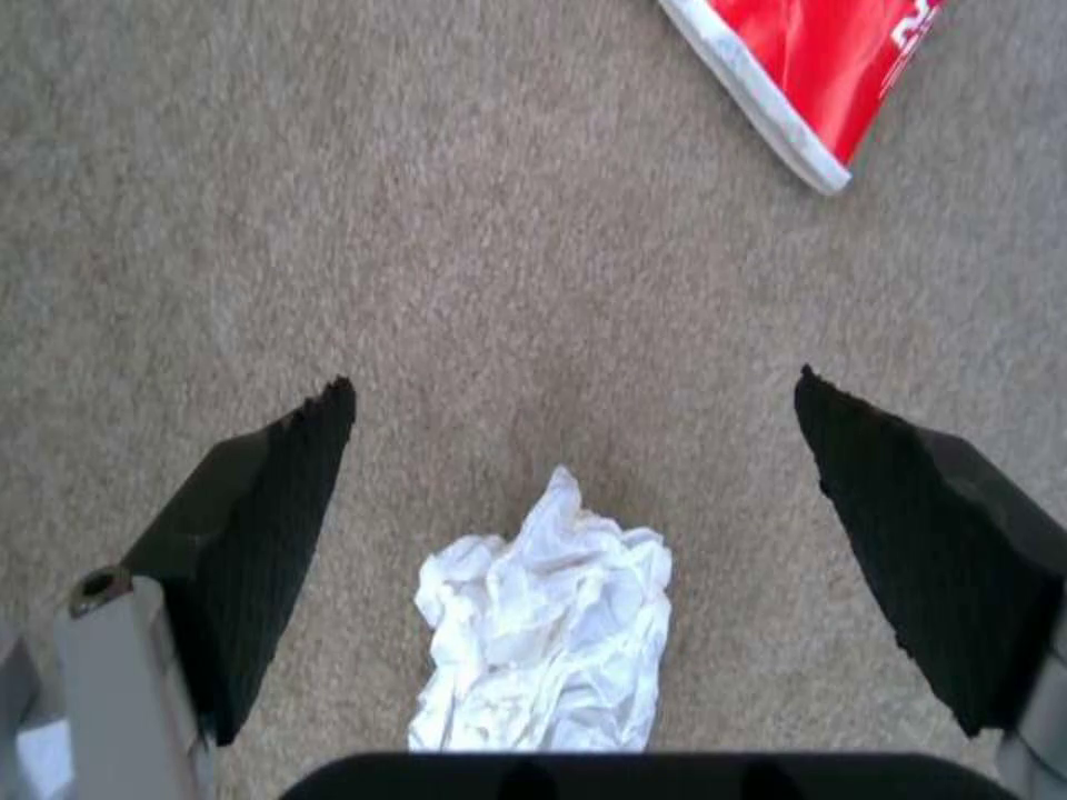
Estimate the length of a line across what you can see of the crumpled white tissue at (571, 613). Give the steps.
Real size ≈ 8.3 cm
Opposite edges: (415, 604), (669, 619)
Size in the image = √((669 - 415)² + (619 - 604)²) = 254 px
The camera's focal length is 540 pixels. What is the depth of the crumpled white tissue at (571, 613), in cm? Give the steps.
Distance = focal length · real size / size in the image = 540 · 8.3 / 254 = 17.6 cm
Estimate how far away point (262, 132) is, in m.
0.186
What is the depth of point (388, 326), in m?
0.187
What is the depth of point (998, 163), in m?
0.205
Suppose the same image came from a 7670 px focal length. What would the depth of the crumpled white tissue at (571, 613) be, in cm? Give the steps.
Distance = focal length · real size / size in the image = 7670 · 8.3 / 254 = 250.6 cm
